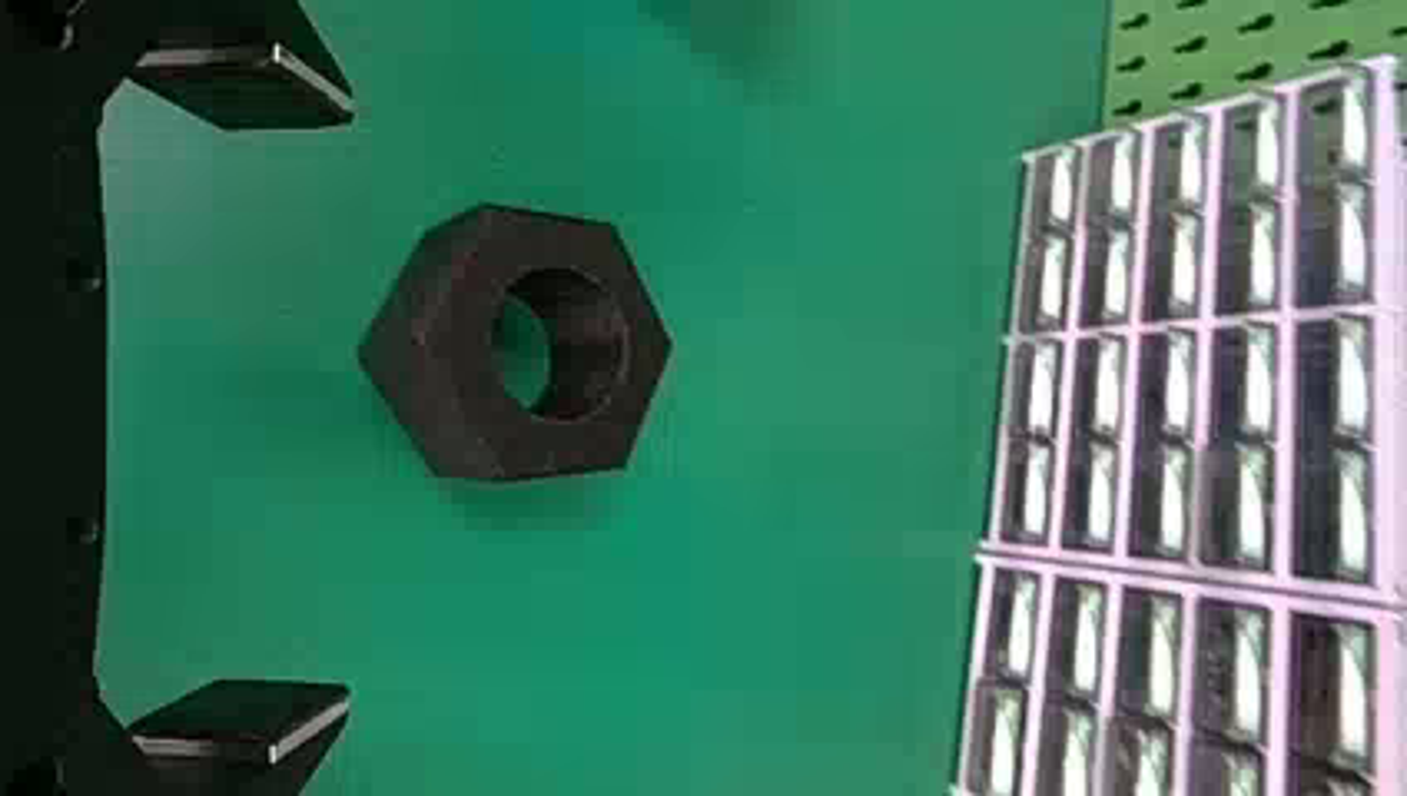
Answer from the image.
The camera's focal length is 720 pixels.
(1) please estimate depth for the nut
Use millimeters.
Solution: Somewhere near 202 millimetres.
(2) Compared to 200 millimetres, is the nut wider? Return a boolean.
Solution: False
